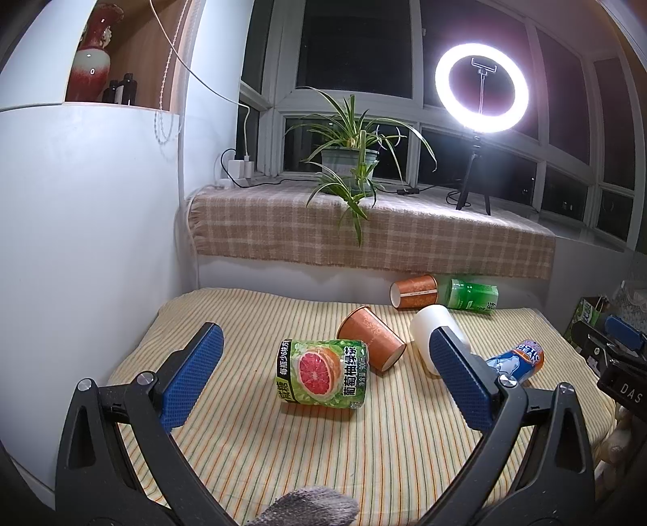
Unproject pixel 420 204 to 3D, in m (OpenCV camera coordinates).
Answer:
(0.225, -0.119, 0.546)

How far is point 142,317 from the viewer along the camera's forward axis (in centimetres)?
38.2

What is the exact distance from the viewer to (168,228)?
462 mm

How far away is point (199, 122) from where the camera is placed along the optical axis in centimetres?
49.5

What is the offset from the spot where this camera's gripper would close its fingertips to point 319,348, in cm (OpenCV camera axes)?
(-0.5, 6.5, 12.5)

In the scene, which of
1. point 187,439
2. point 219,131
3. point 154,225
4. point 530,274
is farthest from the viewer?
point 219,131

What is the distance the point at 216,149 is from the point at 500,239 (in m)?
0.761

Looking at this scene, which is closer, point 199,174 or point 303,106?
point 199,174

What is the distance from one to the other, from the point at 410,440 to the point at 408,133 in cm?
123.4

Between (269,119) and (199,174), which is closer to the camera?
(199,174)

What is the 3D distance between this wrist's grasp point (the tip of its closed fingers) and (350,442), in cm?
19.1

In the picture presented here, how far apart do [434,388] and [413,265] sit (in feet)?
0.895

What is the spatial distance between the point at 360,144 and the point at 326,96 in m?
0.167

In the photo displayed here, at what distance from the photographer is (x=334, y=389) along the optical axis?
0.745 ft

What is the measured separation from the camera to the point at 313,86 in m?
1.037

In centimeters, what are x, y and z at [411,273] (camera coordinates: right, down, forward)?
(18.6, 3.8, 50.9)

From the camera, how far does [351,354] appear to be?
0.803 ft

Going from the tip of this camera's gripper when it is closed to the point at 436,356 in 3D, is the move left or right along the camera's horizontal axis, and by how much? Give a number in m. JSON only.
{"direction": "right", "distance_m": 0.049}

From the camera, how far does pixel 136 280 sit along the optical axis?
0.366m

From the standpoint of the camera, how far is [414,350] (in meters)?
0.366

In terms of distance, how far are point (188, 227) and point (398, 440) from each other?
54.3 centimetres

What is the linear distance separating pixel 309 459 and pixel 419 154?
125.6cm

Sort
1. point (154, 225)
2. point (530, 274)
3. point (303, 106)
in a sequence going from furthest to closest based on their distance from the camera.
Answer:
point (303, 106) > point (530, 274) > point (154, 225)

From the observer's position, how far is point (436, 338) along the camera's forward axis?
9.8 centimetres

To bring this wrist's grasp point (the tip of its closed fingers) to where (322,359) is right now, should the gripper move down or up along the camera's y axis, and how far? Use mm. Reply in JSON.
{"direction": "down", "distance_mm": 73}

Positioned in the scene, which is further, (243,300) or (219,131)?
(219,131)

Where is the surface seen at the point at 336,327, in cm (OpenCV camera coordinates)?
(2.1, 12.3, 42.0)
